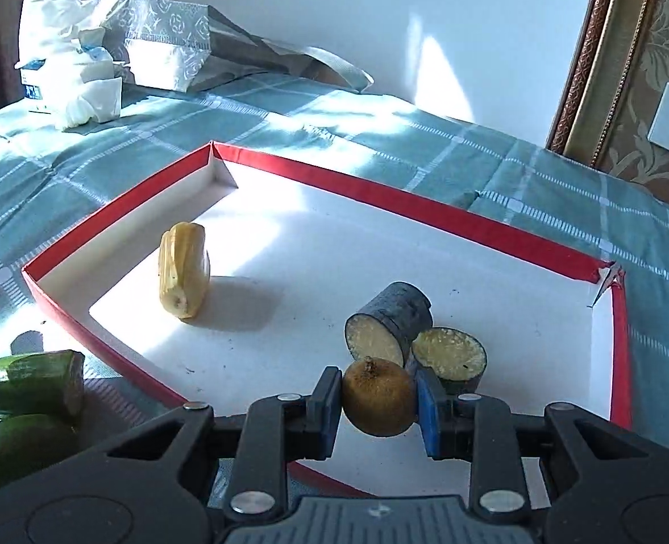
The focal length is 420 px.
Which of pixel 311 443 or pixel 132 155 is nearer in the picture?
pixel 311 443

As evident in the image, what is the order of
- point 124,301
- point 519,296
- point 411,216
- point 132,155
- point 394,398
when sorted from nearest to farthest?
1. point 394,398
2. point 124,301
3. point 519,296
4. point 411,216
5. point 132,155

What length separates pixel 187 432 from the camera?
3.05 inches

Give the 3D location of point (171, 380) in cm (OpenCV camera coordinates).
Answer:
(-8.1, 5.3, 19.5)

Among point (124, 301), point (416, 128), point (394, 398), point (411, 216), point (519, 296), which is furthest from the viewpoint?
point (416, 128)

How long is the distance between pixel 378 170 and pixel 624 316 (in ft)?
0.794

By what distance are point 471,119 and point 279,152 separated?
15.78 inches

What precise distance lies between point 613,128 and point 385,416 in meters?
0.542

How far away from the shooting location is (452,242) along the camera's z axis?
274 mm

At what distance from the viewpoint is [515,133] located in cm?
61.2

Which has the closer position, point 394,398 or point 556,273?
point 394,398

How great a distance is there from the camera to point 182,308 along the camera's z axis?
209 mm

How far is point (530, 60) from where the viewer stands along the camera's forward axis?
0.529 m

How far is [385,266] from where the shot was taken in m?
0.266

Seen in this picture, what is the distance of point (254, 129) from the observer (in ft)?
1.387

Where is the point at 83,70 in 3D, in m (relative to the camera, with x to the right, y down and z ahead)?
(-0.338, -0.262, 0.445)

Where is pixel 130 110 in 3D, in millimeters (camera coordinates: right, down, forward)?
(-257, -198, 460)

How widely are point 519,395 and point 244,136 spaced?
34.3 centimetres

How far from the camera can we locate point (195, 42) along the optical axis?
467 mm

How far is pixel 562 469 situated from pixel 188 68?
55.3 centimetres

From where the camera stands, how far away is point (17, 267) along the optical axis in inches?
9.48

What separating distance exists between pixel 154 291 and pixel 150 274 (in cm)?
1.6
